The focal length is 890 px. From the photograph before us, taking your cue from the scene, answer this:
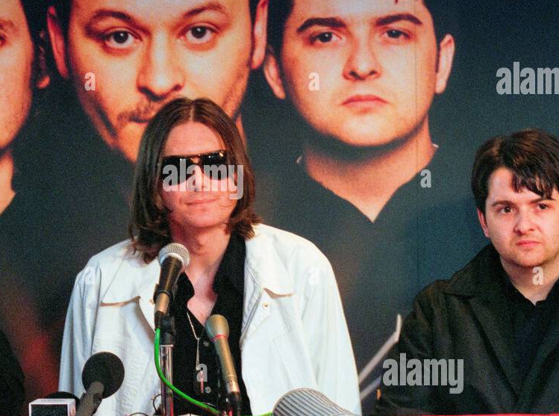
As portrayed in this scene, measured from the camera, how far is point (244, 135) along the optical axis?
430 centimetres

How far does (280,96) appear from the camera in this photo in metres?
4.33

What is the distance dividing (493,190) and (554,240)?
368 mm

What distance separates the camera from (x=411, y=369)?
428 centimetres

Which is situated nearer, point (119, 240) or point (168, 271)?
point (168, 271)

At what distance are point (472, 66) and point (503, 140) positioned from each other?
15.2 inches

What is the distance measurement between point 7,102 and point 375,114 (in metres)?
1.78

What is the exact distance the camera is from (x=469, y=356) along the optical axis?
167 inches

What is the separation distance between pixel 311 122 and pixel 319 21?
0.49 m

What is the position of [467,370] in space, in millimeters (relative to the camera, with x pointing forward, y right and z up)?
(4250, 876, -762)

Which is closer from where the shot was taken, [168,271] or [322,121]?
[168,271]

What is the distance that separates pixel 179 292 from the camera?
3.86m

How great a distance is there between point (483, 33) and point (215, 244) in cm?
167

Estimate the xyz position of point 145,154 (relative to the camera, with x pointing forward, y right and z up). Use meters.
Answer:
(4.09, -0.62, 0.25)

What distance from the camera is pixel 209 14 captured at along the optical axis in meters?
4.29

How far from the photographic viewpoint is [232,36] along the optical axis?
4303 mm

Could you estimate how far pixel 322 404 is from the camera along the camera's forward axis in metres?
2.68

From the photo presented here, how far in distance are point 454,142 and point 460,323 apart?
873 millimetres

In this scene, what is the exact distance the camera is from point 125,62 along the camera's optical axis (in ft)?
13.9

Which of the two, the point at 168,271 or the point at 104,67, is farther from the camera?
the point at 104,67

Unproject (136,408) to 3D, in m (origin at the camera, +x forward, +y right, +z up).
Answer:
(3.87, -0.63, -0.88)
